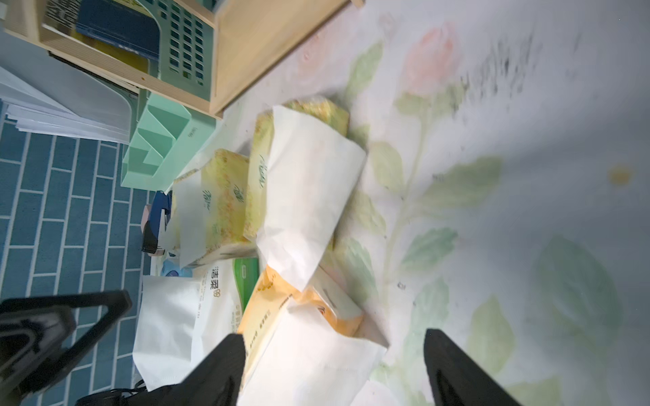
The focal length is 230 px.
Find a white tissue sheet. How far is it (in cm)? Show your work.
Position in the image: (315, 164)
Edge pixels: (263, 257), (324, 123)
Size in pixels = √((324 − 263)² + (257 − 123)²) = 147 px
True size ≈ 11.8 cm
Distance = focal length × true size / size in pixels = 230 × 11.8 / 147 = 18.5 cm
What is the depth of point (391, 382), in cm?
17.0
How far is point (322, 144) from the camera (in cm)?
18.6
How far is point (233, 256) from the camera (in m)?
0.304
